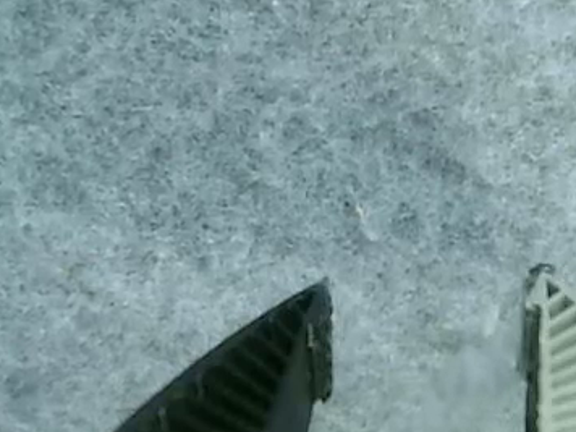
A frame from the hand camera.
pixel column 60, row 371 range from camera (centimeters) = 15.4
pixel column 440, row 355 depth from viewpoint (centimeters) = 13.8
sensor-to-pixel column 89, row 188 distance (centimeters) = 14.6
